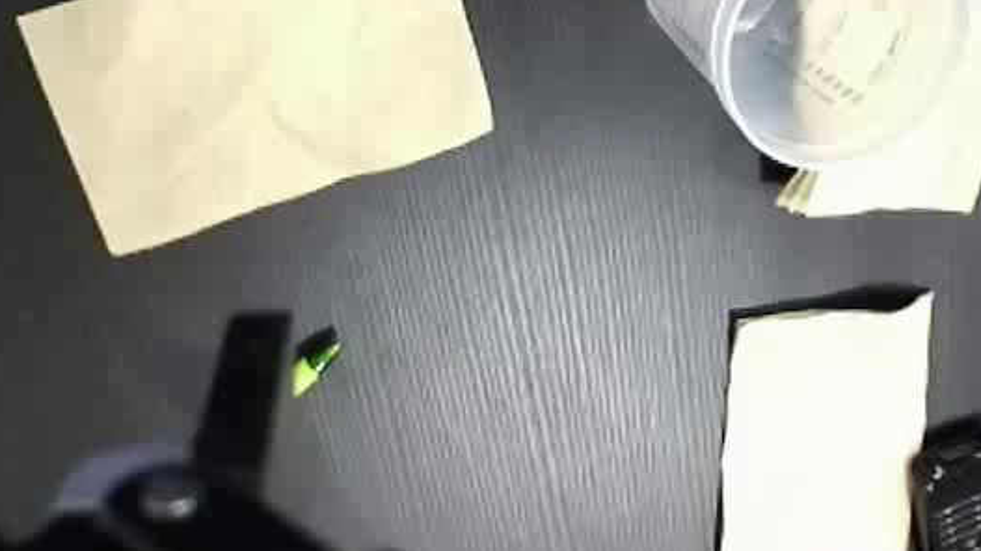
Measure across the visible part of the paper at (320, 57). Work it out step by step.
Actual size ≈ 16.6 cm
Opposite edges: (64, 138), (464, 13)
Size in the image = sqrt((464 - 64)^2 + (138 - 13)^2) = 419 px
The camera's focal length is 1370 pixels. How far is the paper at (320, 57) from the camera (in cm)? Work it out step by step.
Distance from the camera = focal length * actual size / size in the image = 1370 * 16.6 / 419 = 54.3 cm
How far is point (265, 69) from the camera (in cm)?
54.2
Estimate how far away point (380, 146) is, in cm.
56.6
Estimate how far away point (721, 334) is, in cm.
64.1
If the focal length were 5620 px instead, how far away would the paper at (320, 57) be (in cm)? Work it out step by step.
Distance from the camera = focal length * actual size / size in the image = 5620 * 16.6 / 419 = 222.7 cm
